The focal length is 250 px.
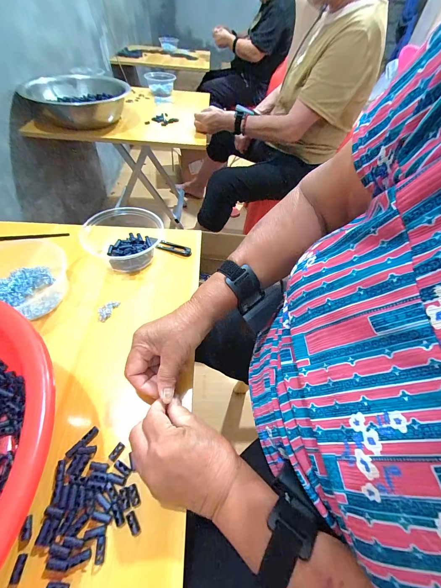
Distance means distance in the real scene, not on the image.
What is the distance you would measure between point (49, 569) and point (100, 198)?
132.2 centimetres

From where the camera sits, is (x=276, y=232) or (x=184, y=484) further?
(x=276, y=232)

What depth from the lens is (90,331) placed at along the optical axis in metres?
0.372

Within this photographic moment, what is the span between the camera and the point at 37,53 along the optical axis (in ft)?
2.559

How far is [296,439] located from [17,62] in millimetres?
1174

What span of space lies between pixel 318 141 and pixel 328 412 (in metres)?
0.948

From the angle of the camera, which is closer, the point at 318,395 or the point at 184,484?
the point at 318,395

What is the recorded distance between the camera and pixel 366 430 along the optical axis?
16.4cm

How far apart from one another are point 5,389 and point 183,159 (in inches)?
64.15

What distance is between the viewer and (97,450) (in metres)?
0.281

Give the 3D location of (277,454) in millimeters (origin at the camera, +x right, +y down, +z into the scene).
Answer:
(65, 183, 286)

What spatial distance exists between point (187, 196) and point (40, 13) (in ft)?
2.703

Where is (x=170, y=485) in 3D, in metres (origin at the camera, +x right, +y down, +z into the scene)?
(-0.046, 0.176, 0.230)

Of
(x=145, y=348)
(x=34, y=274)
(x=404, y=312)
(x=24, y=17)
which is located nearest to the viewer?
(x=404, y=312)

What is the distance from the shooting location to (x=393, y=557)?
5.51 inches

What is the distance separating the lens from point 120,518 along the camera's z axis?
24.6 cm

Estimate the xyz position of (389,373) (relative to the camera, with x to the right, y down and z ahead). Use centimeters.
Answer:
(10.7, 5.0, 15.8)

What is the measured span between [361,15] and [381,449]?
1.000m

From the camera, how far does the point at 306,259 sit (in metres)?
0.245

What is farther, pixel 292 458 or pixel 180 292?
pixel 180 292

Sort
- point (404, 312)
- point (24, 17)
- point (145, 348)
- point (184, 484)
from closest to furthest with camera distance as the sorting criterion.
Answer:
1. point (404, 312)
2. point (184, 484)
3. point (145, 348)
4. point (24, 17)

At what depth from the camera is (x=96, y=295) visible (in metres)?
0.403

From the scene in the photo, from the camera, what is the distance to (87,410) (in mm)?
309
